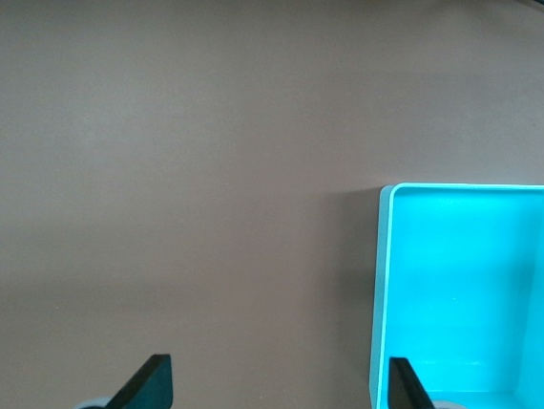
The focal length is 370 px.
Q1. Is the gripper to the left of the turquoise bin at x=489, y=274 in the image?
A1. yes

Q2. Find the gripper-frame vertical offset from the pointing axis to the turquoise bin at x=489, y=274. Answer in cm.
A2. down: 4.0 cm

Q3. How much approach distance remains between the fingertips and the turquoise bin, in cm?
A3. around 33.7 cm

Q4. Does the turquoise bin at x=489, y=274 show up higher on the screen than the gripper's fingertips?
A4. yes

